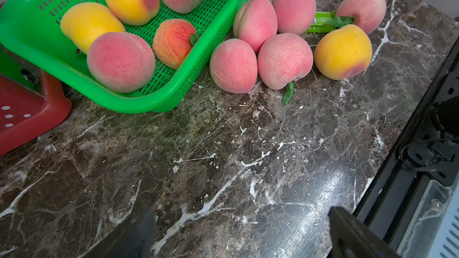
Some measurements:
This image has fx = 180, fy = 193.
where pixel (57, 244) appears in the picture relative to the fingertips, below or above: below
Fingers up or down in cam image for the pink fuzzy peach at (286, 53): up
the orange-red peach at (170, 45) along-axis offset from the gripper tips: 0.216 m
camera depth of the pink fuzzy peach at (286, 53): 0.261 m
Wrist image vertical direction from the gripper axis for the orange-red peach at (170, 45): up
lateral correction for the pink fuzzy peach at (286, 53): right
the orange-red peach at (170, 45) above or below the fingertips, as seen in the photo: above
